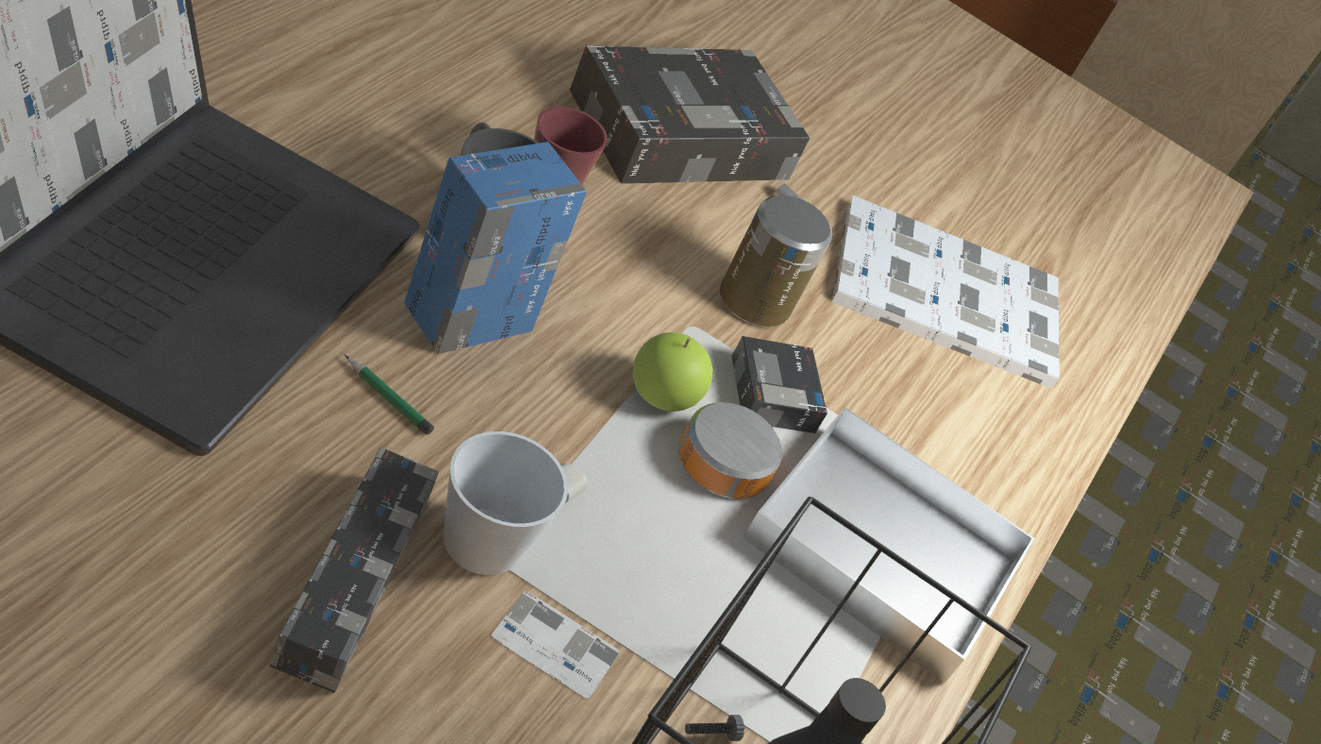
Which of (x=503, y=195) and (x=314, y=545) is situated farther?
(x=503, y=195)

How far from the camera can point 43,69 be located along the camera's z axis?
1226mm

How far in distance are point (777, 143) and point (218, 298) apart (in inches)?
24.43

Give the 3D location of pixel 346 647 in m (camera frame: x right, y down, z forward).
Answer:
(-0.213, 0.187, 1.070)

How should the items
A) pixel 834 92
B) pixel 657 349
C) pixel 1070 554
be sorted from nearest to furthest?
1. pixel 657 349
2. pixel 834 92
3. pixel 1070 554

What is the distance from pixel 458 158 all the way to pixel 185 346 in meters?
0.261

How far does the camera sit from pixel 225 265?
1.310 m

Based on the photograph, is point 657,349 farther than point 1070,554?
No

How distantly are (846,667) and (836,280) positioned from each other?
47.3cm

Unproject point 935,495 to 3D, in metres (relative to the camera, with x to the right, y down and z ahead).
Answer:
(0.246, 0.110, 1.404)

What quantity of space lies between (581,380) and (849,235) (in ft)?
1.290

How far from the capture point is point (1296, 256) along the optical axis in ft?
11.549

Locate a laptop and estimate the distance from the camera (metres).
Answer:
(162, 222), 1.320 metres

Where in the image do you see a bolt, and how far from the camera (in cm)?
(727, 727), 116.0 cm

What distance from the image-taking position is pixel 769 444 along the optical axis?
134.6cm

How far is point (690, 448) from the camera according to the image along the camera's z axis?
1.326m

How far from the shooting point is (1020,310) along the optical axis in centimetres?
163.7

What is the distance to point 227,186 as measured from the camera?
1377 mm

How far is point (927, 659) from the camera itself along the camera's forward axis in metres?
1.272
